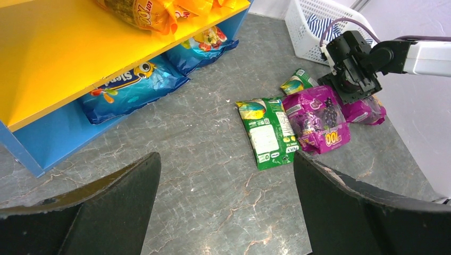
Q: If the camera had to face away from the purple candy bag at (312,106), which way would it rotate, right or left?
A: left
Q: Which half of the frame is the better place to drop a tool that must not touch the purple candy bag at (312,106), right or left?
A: left
